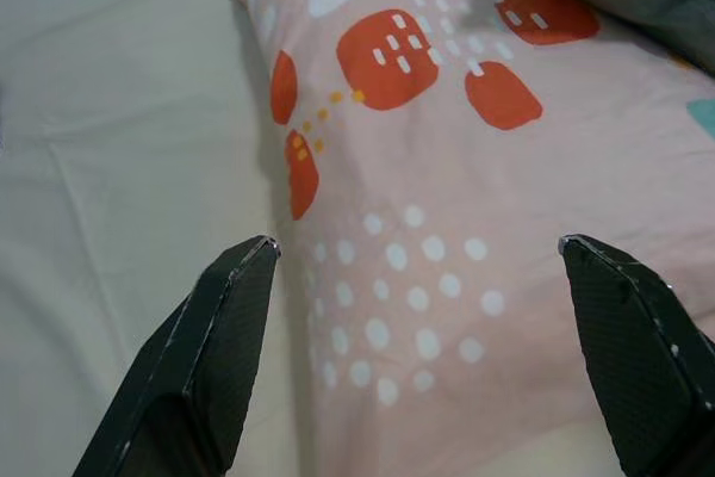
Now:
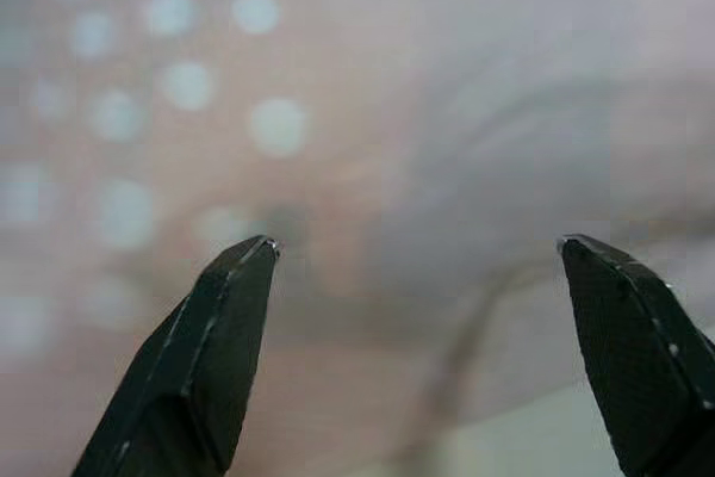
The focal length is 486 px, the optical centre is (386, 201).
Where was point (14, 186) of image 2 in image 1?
[369, 334]
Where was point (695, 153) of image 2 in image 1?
hidden
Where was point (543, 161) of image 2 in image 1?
hidden
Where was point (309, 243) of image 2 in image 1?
[502, 356]
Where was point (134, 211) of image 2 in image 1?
[429, 347]
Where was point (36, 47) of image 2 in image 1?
[364, 263]
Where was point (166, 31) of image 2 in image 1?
[431, 262]
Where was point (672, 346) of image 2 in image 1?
on the gripper
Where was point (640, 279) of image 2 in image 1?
on the gripper
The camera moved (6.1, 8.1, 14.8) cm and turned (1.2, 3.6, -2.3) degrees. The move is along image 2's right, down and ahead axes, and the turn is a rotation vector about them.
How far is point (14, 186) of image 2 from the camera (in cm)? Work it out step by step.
In image 1: (369, 334)
Lens distortion: small
Without the rotation = (369, 334) rotated by (-1.2, -3.6, 2.3) degrees = (333, 344)
Parallax in x = 333 - 14 = 319 px
Pixels from centre = 333 - 386 = -53 px
Depth = (focal length * move right - pixels from centre * move ahead) / parallax = (486 * 6.1 - (-53) * 14.8) / 319 = (2964.6 - (-784.4)) / 319 = 3749 / 319 = 11.8 cm
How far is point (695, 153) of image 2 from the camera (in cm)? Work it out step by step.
In image 1: hidden, so can't triangulate
Depth by eye ≈ 12.7 cm
